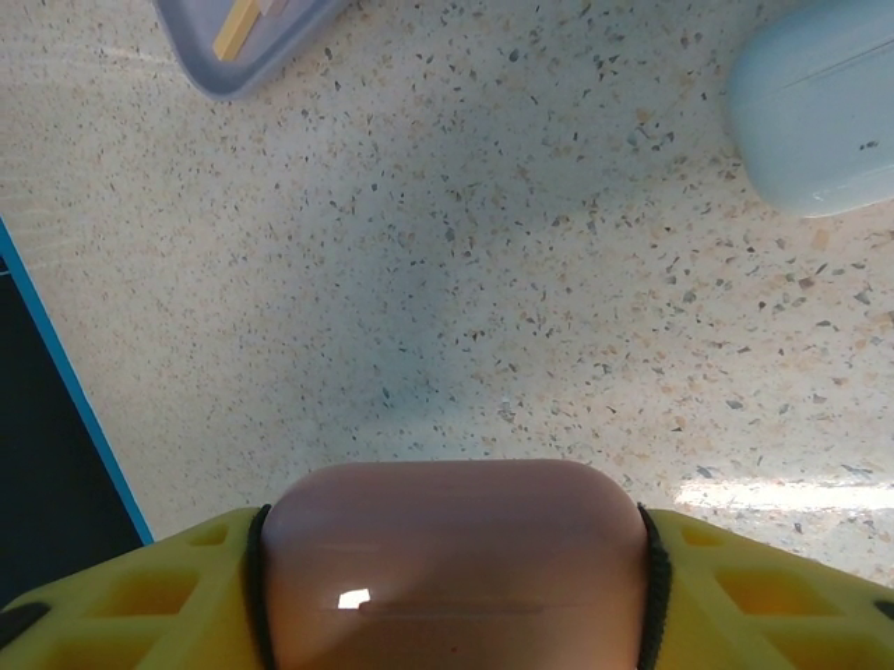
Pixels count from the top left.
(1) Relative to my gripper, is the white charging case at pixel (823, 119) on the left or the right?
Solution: right
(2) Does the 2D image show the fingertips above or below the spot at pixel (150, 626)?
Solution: above
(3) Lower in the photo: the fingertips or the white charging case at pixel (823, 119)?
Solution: the fingertips
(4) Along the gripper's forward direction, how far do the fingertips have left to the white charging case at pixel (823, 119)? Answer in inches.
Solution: approx. 2.1 in
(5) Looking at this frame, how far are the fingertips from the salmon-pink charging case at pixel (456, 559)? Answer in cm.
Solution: approx. 2.6 cm
